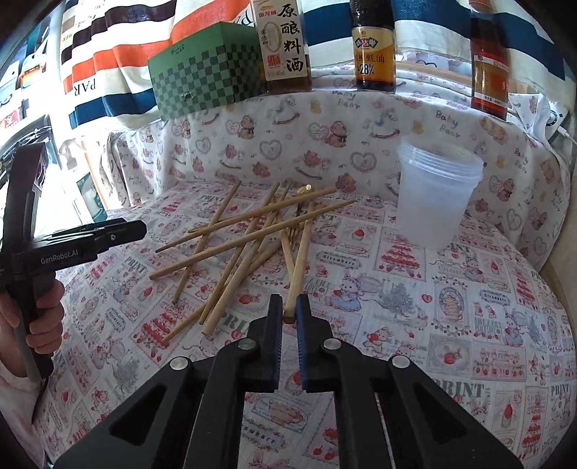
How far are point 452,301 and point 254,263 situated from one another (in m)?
0.194

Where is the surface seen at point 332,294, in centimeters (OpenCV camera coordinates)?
(3.7, 4.4, 18.2)

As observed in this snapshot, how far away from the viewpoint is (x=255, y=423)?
0.105 m

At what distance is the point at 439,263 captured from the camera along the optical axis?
19.2 cm

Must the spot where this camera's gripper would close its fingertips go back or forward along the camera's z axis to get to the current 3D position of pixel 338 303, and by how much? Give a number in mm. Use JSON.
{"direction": "forward", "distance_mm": 45}

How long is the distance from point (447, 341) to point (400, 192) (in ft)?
0.523

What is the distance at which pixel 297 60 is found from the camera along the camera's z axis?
0.226 m

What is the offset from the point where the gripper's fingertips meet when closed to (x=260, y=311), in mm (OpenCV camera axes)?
(-24, 20, 46)

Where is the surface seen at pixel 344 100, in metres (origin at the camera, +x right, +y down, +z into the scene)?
(0.070, -0.177, 0.227)

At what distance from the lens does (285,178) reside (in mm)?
332

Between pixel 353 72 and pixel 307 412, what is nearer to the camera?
pixel 307 412

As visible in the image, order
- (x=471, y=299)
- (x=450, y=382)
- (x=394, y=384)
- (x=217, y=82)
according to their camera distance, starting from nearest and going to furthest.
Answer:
(x=394, y=384) → (x=450, y=382) → (x=471, y=299) → (x=217, y=82)

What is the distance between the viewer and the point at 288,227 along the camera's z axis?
0.789 ft

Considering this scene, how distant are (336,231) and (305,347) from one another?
186 mm

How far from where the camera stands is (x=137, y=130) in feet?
1.249

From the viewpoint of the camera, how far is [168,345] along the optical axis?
152 millimetres

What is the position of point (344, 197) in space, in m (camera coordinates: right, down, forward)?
(0.081, -0.066, 0.305)

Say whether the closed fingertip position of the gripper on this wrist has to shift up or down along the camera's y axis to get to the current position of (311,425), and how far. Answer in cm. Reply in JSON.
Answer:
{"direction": "down", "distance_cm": 7.6}

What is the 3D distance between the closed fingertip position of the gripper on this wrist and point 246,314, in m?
0.061

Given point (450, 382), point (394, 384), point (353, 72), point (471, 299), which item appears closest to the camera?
point (394, 384)

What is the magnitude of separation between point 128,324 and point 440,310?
28.9 cm

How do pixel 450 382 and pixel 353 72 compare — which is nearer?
pixel 450 382

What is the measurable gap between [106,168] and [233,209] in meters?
0.522

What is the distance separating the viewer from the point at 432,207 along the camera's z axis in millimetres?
180

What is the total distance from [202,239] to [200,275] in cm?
5.6

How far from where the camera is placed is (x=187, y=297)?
19.2cm

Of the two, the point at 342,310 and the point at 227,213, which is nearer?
the point at 342,310
